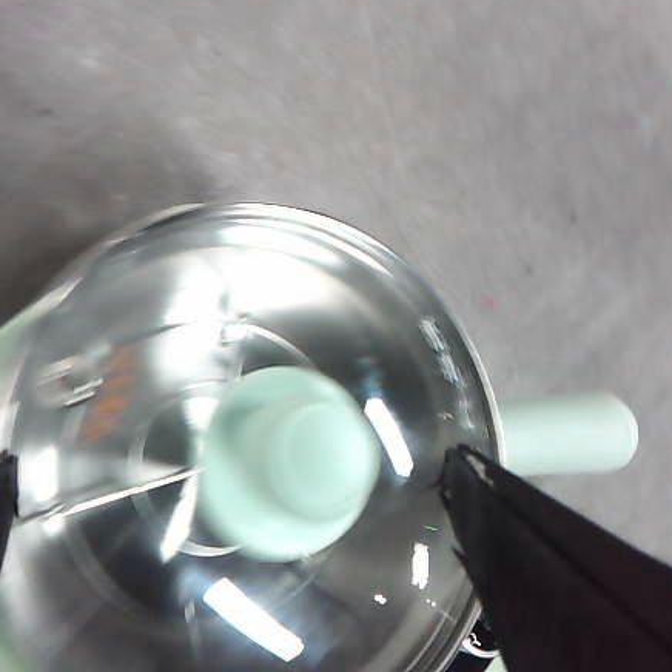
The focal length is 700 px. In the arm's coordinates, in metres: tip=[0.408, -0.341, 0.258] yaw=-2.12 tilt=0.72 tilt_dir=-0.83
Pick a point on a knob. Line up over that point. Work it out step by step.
Knob: pixel (287, 461)
Going straight down, the gripper lands at: (127, 517)
Error right in the picture ≈ 0.021 m
Error up in the picture ≈ 0.006 m
Picture right, in the arm's axes = (cos(yaw), sin(yaw)) = (cos(-2.12), sin(-2.12)) = (-0.522, -0.853)
Picture up, in the arm's axes = (-sin(yaw), cos(yaw)) = (0.853, -0.522)
Move = error right * picture right + error up * picture up = 0.021 * (-0.522, -0.853) + 0.006 * (0.853, -0.522) = (-0.006, -0.021) m
New position = tip + move = (0.408, -0.341) + (-0.006, -0.021) = (0.402, -0.362) m
Distance to move = sqrt((-0.006)^2 + (-0.021)^2) = 0.022 m
Lined up already (within 0.02 m)? 0.022 >= 0.02, so no
